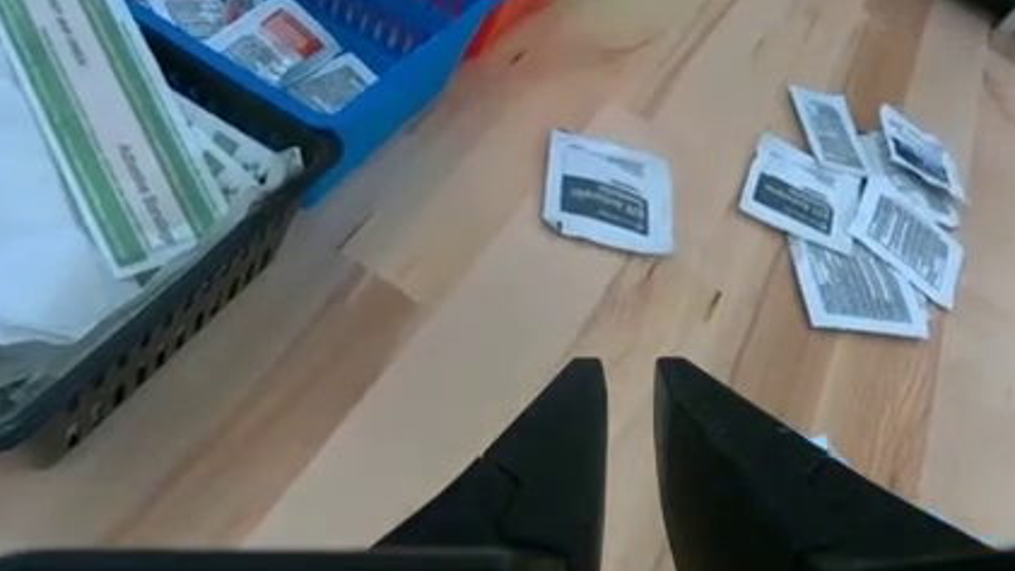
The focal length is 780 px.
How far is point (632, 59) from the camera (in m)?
0.378
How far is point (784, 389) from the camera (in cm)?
28.2
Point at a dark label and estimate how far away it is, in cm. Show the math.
Location: (601, 203)
Edge pixels: (562, 189), (647, 216)
Span in the image = sqrt((647 - 562)**2 + (216 - 189)**2) = 89 px
Physical span ~ 3.6 cm
Depth = focal length * physical span / span in the image = 780 * 3.6 / 89 = 31.6 cm
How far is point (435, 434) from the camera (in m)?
0.230
